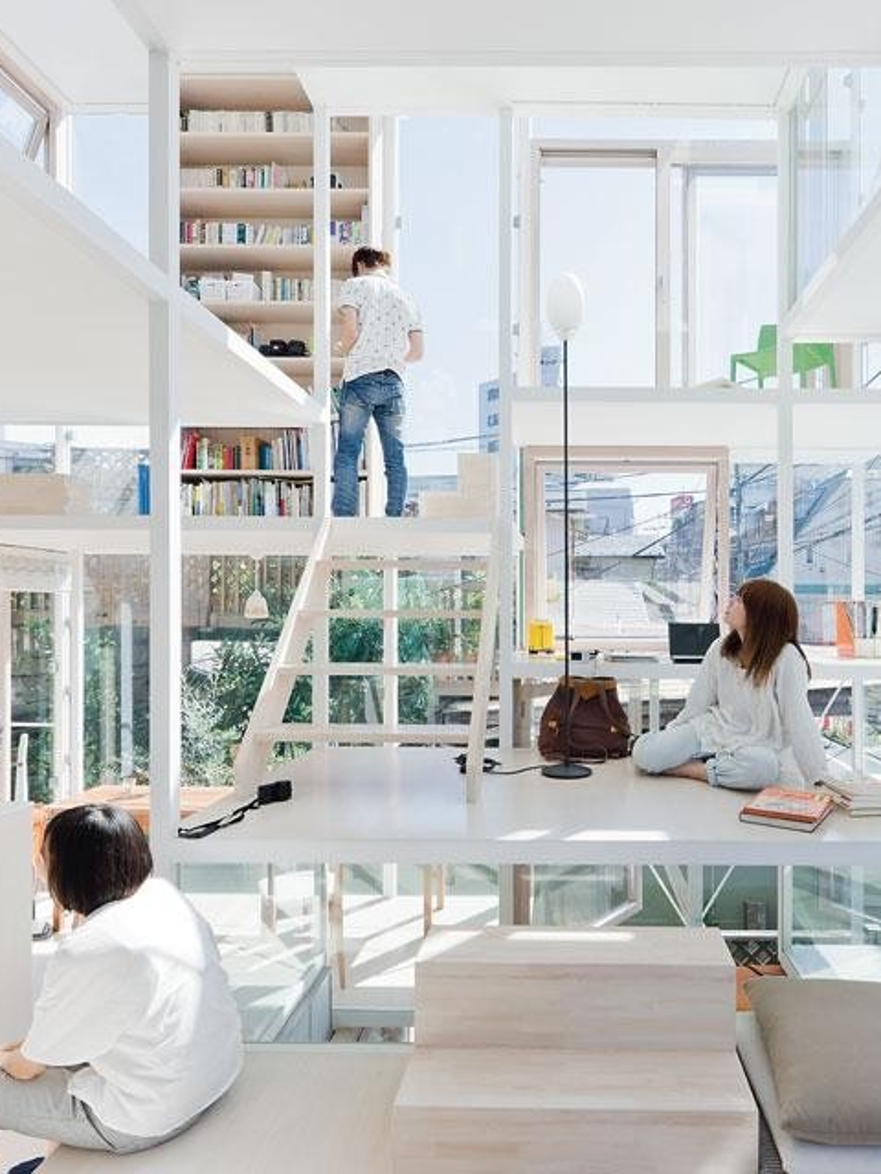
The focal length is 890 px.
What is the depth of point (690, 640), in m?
4.352
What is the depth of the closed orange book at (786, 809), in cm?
261.7
